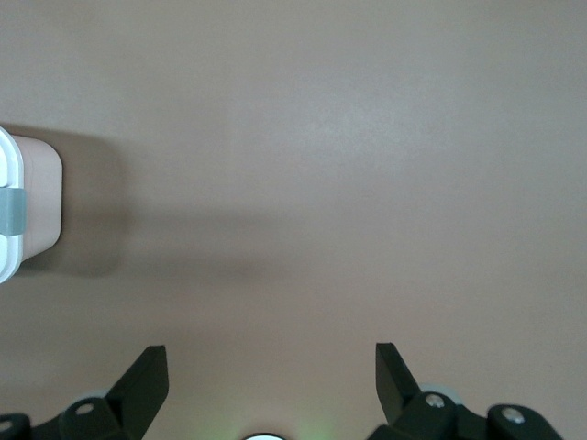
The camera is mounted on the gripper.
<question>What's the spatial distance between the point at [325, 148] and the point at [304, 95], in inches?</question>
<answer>About 3.7 inches, straight-line.</answer>
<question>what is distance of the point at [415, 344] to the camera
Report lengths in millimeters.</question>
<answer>Roughly 671 millimeters.</answer>
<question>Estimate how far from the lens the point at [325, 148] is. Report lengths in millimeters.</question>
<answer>The point at [325, 148] sits about 612 millimeters away.</answer>
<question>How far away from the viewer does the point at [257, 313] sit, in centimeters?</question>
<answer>Roughly 66.1 centimeters.</answer>
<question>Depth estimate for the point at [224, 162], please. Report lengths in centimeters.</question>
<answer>61.6 centimeters or so.</answer>
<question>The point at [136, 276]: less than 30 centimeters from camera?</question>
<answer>Nope.</answer>
